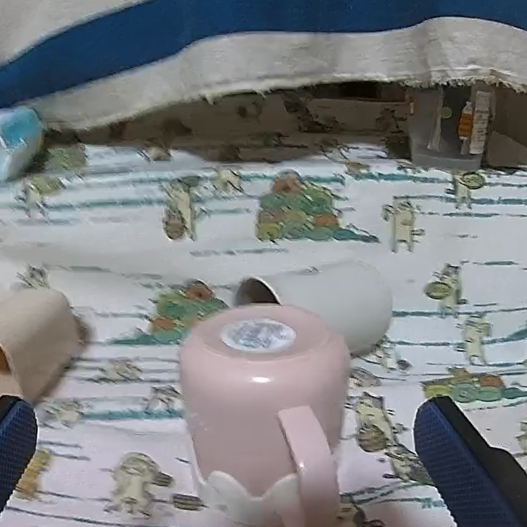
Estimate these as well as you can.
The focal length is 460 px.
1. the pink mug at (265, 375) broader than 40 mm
yes
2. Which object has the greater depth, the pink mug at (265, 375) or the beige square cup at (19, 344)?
the beige square cup
